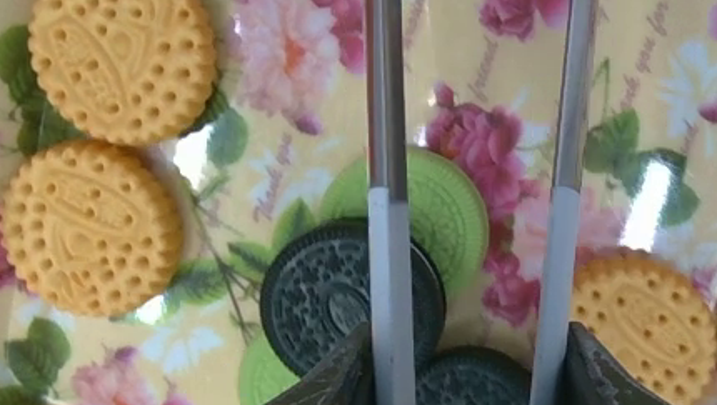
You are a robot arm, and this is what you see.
Q1. the depth at point x=334, y=190? A rough figure will do.
A1. Roughly 8 in from the viewpoint.

Q2. What's the camera's distance to point x=599, y=37? A rough figure will do.
A2. Somewhere near 7 in.

Q3. If you measured straight from point x=681, y=312 to point x=65, y=110 with a ruler, what would you get? A rough figure will do.
A3. About 7 in, straight-line.

Q4. What's the depth to point x=315, y=252? A rough figure will do.
A4. Somewhere near 7 in.

Q5. How far back from the lens is point x=686, y=127? A rough figure will do.
A5. It's 7 in away.

Q6. What's the depth to point x=681, y=312? A rough figure will do.
A6. Its depth is about 7 in.

Q7. What's the range from the camera to point x=97, y=60? A rough figure will do.
A7. That's 8 in.

